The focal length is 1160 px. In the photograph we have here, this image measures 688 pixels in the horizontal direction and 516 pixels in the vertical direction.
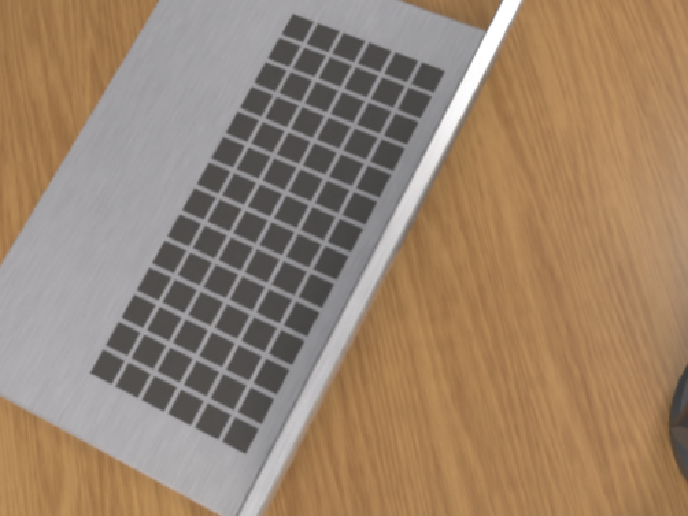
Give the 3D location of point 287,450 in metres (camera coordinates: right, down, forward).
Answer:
(-0.023, 0.077, 0.465)

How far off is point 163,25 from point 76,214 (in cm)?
14.0

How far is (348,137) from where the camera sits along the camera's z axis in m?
0.719

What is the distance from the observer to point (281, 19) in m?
0.755

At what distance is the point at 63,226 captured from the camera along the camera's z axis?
2.425 ft

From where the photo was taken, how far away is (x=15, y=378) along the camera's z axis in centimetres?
71.3

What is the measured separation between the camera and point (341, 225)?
70.1cm

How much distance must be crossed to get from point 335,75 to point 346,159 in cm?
5.9

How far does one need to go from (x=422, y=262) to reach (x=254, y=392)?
126mm

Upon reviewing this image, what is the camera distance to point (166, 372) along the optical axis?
69.4 centimetres

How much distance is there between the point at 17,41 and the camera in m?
0.805

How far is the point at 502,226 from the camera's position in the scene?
0.695m

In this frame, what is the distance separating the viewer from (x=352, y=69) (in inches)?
28.88

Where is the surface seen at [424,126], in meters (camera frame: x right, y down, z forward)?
(0.049, -0.081, 0.712)

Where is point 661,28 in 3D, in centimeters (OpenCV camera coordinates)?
(19.7, -14.3, 71.4)
